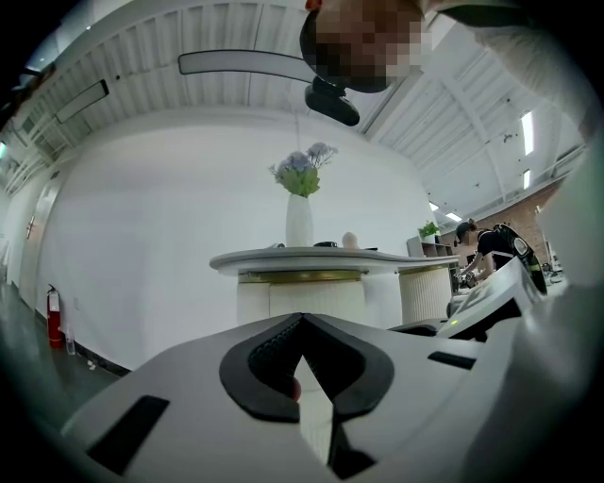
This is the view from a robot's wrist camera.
<question>Depth order question: does the surface at (410, 173) come after the surface at (184, 308) going away from the camera? Write 1 for yes and 0 for no.</question>
<answer>1</answer>
<question>Identify the one closer to the camera: the surface at (266, 200) or the pedestal @ (299, 293). Reply in plain English.</question>
<answer>Out of the surface at (266, 200) and the pedestal @ (299, 293), closest to the camera is the pedestal @ (299, 293).</answer>
<question>If you measured straight from the surface at (293, 199) to the surface at (293, 236) with a ruler, what would you get? Round it. Reply in plain English.</question>
<answer>As the crow flies, the surface at (293, 199) to the surface at (293, 236) is 11 cm.</answer>
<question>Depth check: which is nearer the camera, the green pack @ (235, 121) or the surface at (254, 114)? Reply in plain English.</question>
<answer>I'd need a view that shows the green pack, and this one doesn't.</answer>
